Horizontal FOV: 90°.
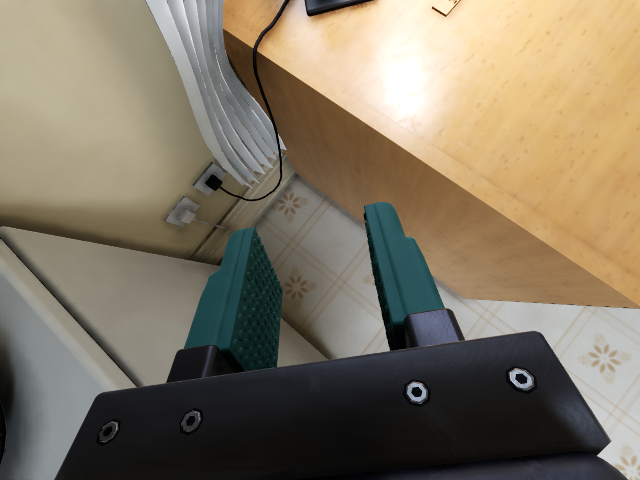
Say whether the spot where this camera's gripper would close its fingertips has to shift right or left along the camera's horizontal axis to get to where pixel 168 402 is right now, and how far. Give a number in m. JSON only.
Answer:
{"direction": "left", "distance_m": 0.031}

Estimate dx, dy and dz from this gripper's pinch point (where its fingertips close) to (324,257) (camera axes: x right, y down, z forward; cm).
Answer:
(1.8, 6.2, 110.3)

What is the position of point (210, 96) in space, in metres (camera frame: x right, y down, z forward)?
(-0.214, -0.280, 0.627)

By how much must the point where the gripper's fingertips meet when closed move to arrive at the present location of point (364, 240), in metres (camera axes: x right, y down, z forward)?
(0.170, -0.003, 1.092)

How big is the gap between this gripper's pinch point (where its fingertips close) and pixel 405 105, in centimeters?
43.3

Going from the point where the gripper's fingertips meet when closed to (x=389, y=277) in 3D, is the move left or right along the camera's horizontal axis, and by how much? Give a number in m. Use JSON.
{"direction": "right", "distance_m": 0.020}

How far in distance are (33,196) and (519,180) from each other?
778 mm

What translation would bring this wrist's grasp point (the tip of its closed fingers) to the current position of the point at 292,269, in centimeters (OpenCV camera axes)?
(-10.6, 10.9, 111.3)

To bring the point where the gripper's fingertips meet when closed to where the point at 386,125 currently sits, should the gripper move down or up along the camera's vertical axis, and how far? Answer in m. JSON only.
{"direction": "up", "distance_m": 0.177}

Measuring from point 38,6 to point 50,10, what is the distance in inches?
0.52

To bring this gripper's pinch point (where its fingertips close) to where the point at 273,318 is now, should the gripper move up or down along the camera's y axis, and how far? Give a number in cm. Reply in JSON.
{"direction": "down", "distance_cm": 2.5}

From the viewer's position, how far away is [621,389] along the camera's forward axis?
1.029 meters

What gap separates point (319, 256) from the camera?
123.8cm

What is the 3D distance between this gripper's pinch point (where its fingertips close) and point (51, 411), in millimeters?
445

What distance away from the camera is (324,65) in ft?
1.700

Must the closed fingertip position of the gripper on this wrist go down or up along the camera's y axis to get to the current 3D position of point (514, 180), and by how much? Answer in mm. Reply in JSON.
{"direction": "up", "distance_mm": 88}

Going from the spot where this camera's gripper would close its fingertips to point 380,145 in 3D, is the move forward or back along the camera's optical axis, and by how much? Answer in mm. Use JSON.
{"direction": "forward", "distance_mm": 388}

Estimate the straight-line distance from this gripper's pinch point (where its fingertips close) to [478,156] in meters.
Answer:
0.418

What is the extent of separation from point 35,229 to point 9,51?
31.4 centimetres

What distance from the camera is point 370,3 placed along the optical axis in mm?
525
